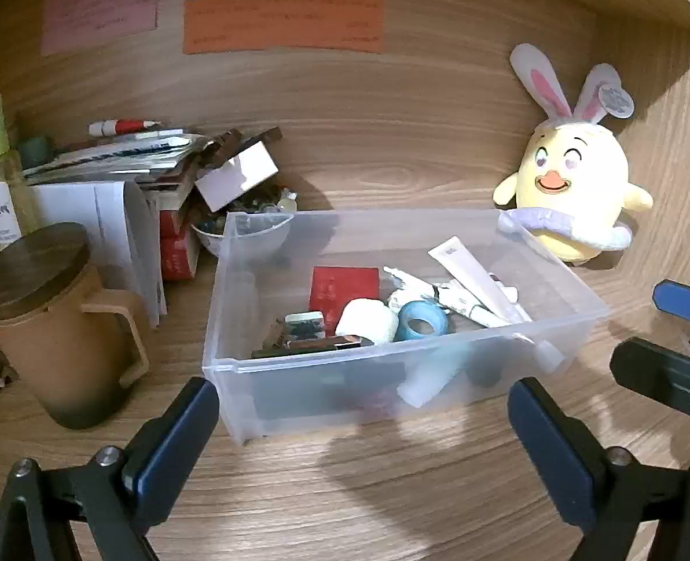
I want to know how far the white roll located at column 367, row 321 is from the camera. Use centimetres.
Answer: ~22.7 centimetres
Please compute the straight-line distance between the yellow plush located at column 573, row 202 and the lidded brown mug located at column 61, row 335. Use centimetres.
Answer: ~45.4 centimetres
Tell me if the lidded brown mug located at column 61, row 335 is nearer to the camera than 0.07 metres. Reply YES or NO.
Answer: NO
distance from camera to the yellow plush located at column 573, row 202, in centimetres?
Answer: ~32.2 centimetres
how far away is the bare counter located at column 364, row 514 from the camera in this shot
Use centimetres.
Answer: ~16.4 centimetres
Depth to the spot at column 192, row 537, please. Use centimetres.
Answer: ~14.2 centimetres
